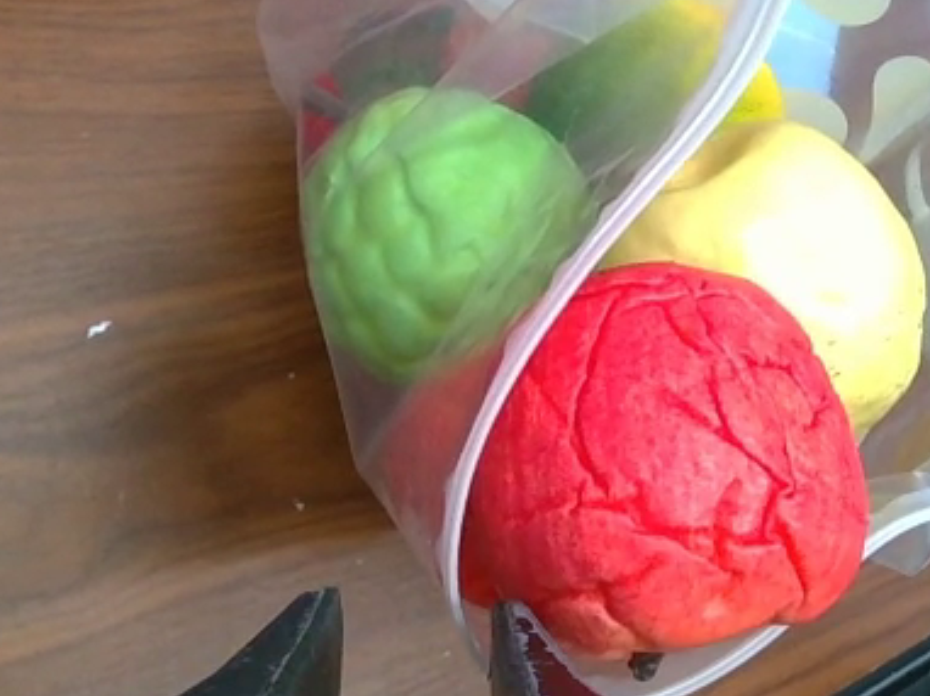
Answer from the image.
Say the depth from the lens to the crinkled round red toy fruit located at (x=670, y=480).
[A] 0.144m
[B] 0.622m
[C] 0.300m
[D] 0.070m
A
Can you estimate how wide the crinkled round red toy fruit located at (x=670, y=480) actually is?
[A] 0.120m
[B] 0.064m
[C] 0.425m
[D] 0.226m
B
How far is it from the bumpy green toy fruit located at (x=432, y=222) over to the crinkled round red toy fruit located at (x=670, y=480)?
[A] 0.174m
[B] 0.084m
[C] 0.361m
B
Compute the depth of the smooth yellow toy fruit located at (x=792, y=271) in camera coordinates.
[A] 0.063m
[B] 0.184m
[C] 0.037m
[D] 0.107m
B
